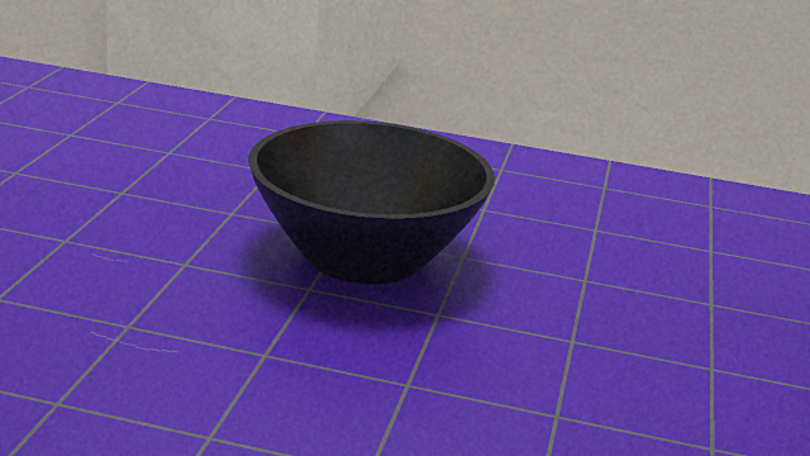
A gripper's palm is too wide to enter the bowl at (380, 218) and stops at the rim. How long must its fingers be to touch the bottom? About 36 millimeters.
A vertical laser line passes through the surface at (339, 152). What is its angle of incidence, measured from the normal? About 61 deg.
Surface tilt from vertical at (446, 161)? About 26 deg.
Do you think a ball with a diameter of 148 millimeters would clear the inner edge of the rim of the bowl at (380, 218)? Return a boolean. False
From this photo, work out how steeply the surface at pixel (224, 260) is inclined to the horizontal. About 0 deg.
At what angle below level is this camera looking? About 26 deg.
